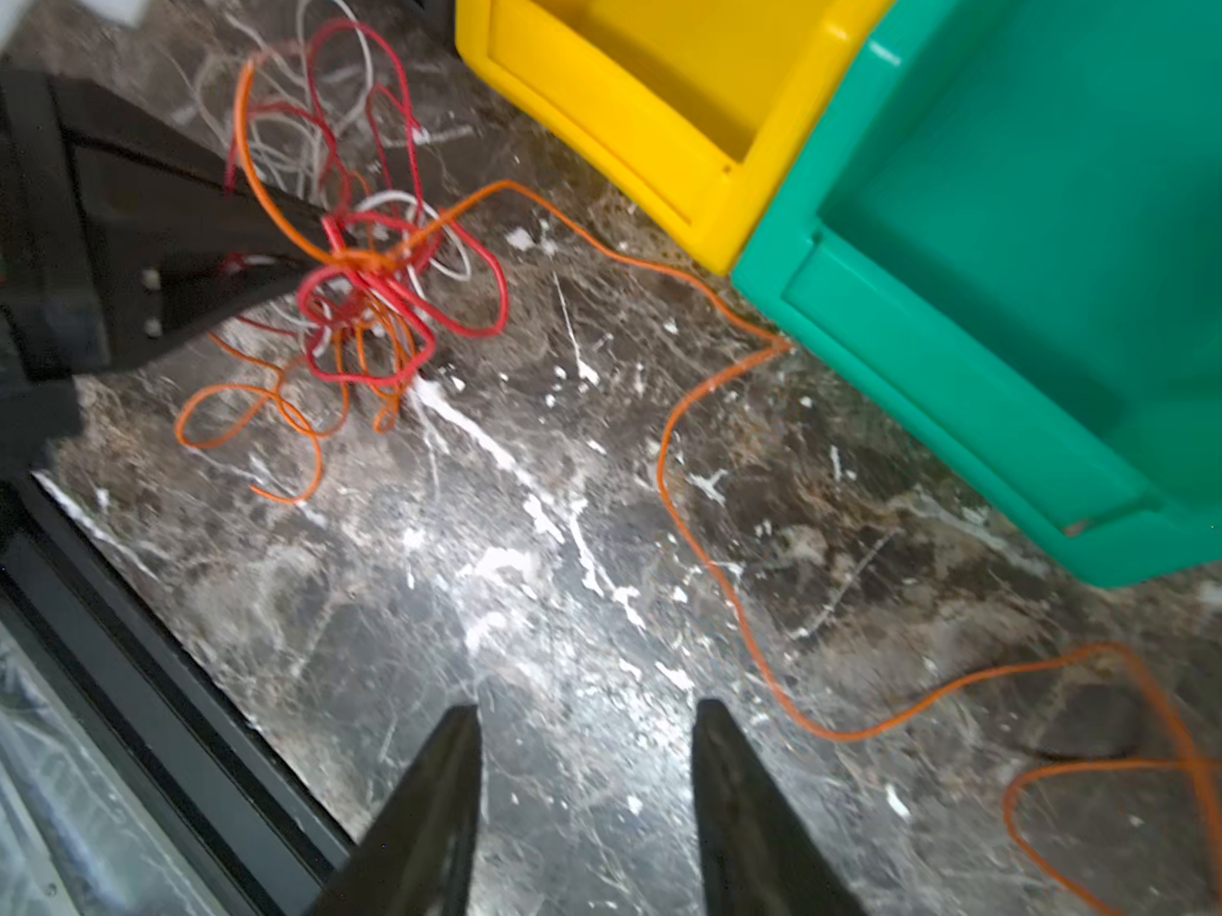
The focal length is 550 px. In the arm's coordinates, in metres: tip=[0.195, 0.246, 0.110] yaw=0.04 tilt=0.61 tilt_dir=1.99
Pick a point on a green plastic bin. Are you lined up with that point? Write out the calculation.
Green plastic bin: at (1067, 237)
Spot straight below the gripper: (659, 606)
Gap right in the picture ≈ 0.123 m
Gap up in the picture ≈ 0.108 m
Picture right, in the arm's axes = (cos(yaw), sin(yaw)) = (cos(0.04), sin(0.04)) = (0.999, 0.040)
Picture up, in the arm's axes = (-sin(yaw), cos(yaw)) = (-0.040, 0.999)
Move = gap right · picture right + gap up · picture up = 0.123 · (0.999, 0.040) + 0.108 · (-0.040, 0.999) = (0.119, 0.113) m
Goal = tip + move = (0.195, 0.246) + (0.119, 0.113) = (0.314, 0.359) m
Length of the move = √(0.119² + 0.113²) = 0.164 m
Lined up (within 0.02 m)? 0.164 ≥ 0.02, so no
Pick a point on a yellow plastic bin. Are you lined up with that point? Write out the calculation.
Yellow plastic bin: at (671, 41)
Spot straight below the gripper: (659, 606)
Gap right in the picture ≈ 0.006 m
Gap up in the picture ≈ 0.187 m
Picture right, in the arm's axes = (cos(yaw), sin(yaw)) = (cos(0.04), sin(0.04)) = (0.999, 0.040)
Picture up, in the arm's axes = (-sin(yaw), cos(yaw)) = (-0.040, 0.999)
Move = gap right · picture right + gap up · picture up = 0.006 · (0.999, 0.040) + 0.187 · (-0.040, 0.999) = (-0.001, 0.187) m
Goal = tip + move = (0.195, 0.246) + (-0.001, 0.187) = (0.194, 0.433) m
Length of the move = √((-0.001)² + 0.187²) = 0.187 m
Lined up (within 0.02 m)? 0.187 ≥ 0.02, so no
